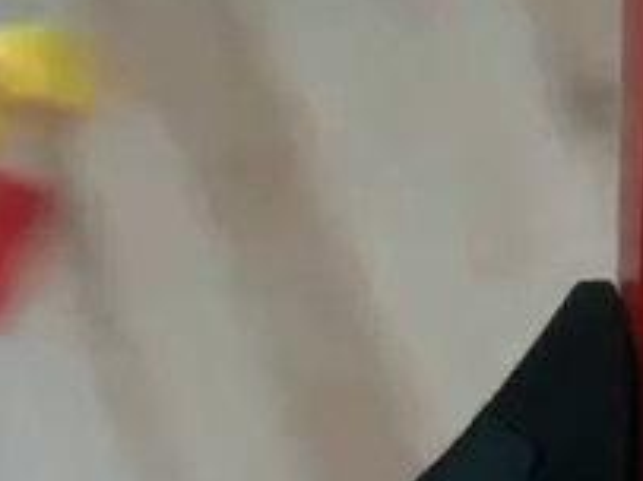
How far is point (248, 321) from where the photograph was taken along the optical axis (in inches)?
14.71

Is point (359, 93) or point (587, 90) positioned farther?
point (359, 93)

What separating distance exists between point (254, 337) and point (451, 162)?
0.297 ft

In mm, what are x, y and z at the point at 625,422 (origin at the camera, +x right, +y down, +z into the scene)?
(22, 13, 74)

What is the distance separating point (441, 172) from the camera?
1.142 ft

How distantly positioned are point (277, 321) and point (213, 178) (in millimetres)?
58

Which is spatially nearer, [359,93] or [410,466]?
[410,466]

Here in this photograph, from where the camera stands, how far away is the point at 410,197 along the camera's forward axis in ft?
1.155

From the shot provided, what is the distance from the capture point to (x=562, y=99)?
0.332m

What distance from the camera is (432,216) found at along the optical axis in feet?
1.140

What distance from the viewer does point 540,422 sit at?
73mm

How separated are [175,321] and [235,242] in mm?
35

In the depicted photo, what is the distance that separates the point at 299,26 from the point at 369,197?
71 mm

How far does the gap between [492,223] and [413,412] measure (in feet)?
0.218

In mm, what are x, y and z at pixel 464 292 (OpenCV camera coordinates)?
(47, 17, 339)

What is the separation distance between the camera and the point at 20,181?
16.44 inches

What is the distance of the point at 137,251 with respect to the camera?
15.69 inches

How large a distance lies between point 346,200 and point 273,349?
0.056 metres

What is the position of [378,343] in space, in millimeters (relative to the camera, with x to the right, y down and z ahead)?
(20, 34, 350)

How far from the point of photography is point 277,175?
376 millimetres
